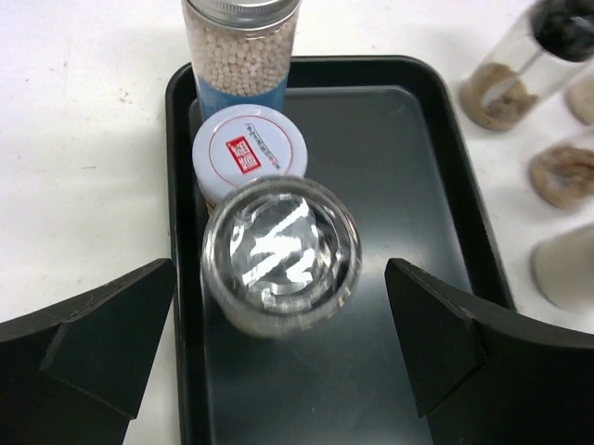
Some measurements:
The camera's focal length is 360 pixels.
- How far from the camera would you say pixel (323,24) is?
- 35.4 centimeters
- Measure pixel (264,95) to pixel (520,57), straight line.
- 21.0 centimeters
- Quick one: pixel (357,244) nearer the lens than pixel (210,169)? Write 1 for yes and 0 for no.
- 1
